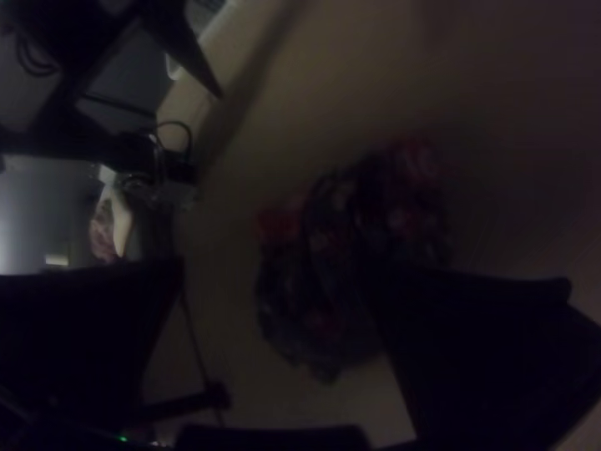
Question: Estimate how far from the lens the spot at pixel (x=117, y=215) is. (Unit: centimeters)
Answer: 168.1 centimetres

Question: Estimate how far from the lens the spot at pixel (x=34, y=242) is. (Unit: centimeters)
Answer: 214.0 centimetres

Question: Estimate how far from the lens the spot at pixel (x=271, y=52) is. (Unit: centimeters)
Answer: 34.2 centimetres

Question: Estimate how far from the lens the spot at pixel (x=169, y=358) is. (Unit: centimeters)
Answer: 46.5 centimetres

